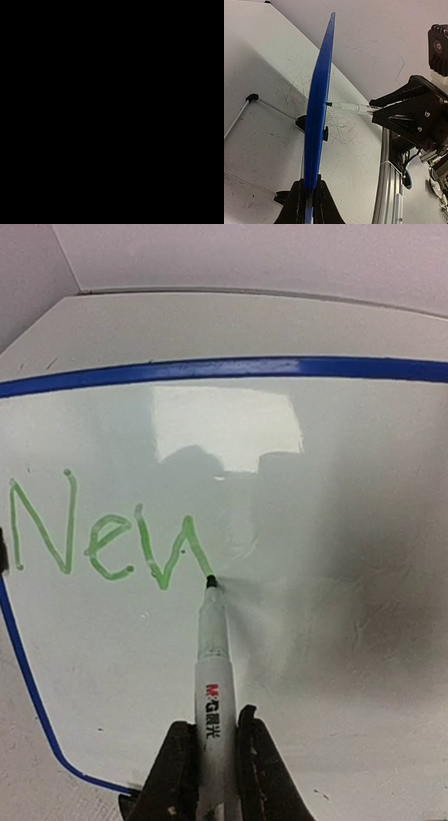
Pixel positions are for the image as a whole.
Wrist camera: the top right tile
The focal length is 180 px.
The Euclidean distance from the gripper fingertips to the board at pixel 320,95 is 0.061 m.
